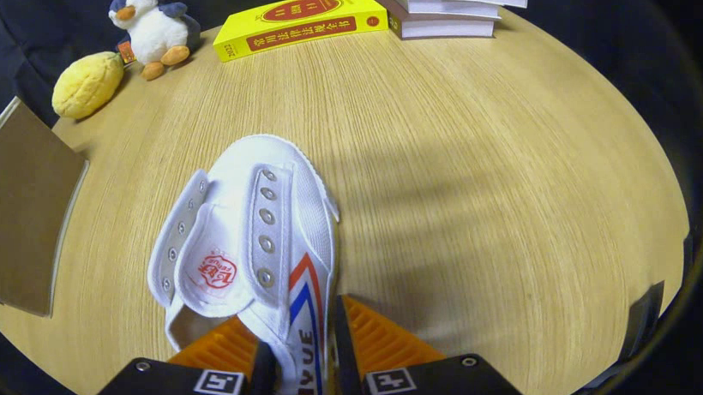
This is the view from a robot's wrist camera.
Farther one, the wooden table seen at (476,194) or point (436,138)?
Point (436,138)
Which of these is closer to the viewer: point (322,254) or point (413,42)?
Point (322,254)
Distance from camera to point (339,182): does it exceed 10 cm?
Yes
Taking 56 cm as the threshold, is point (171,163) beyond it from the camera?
No
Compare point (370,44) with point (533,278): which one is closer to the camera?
Point (533,278)
